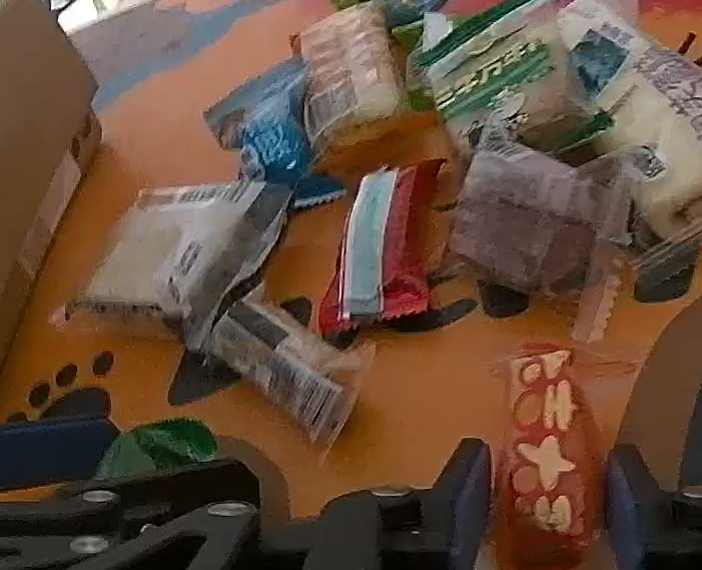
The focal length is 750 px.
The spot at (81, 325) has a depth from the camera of 29 centimeters.
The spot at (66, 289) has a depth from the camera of 31 centimeters.
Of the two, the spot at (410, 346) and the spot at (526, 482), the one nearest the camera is the spot at (526, 482).
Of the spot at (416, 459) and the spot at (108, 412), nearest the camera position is the spot at (416, 459).
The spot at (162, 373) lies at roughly 25 centimeters from the camera.
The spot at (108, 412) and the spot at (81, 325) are 5 centimeters apart.
